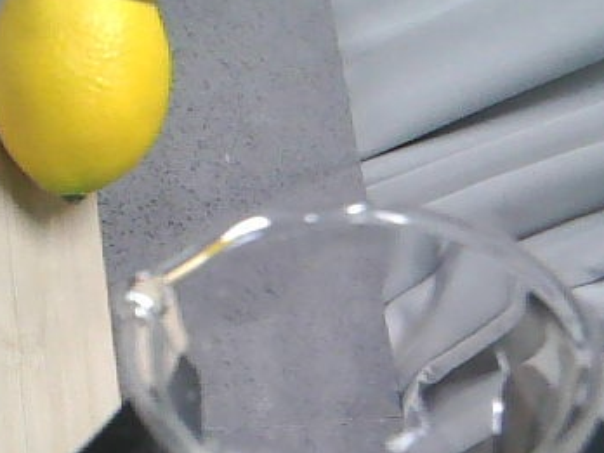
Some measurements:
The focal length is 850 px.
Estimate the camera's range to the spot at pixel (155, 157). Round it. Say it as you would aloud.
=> Seventeen inches
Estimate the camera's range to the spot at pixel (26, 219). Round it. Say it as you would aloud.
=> Thirteen inches
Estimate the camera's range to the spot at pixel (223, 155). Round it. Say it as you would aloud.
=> Twenty inches
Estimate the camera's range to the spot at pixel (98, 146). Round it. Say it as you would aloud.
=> Twelve inches
